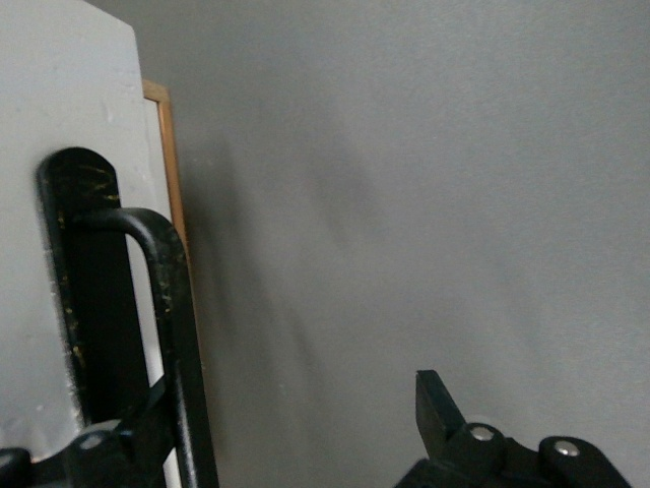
**The point at (187, 187) from the point at (242, 210), distance?
a: 4.8 cm
b: 7.6 cm**
a

**Could you check if the point at (187, 187) is closer to the camera than 20 cm?
a: No
b: Yes**
a

**How far from the point at (455, 166) is the point at (24, 138)?
a: 21.6 cm
b: 38.4 cm**
a

**Tell me how far into the scene the point at (207, 18) sits, measured from the camera.
a: 27.4 cm
b: 14.9 cm**
a

**State how much farther from the camera the point at (596, 184) is than the point at (24, 138).
a: 10.0 cm
b: 4.7 cm**
a

**How far off is the point at (596, 184) from the point at (322, 460)?
a: 17.5 cm
b: 26.9 cm
c: 41.4 cm
d: 11.4 cm**
b

